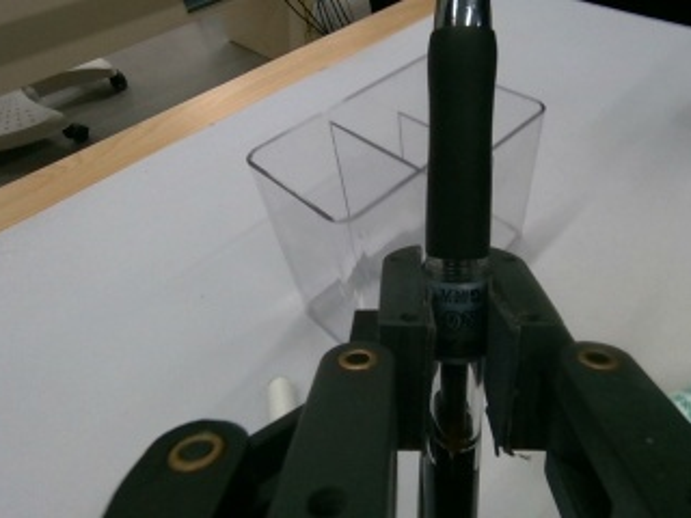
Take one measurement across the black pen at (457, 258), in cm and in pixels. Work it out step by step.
Real size ≈ 1.1 cm
Edge pixels: (426, 258), (487, 259)
Apparent size = √((487 − 426)² + (259 − 258)²) = 61 px
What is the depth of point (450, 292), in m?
0.087
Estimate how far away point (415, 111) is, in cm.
24.6
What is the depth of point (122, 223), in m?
0.316
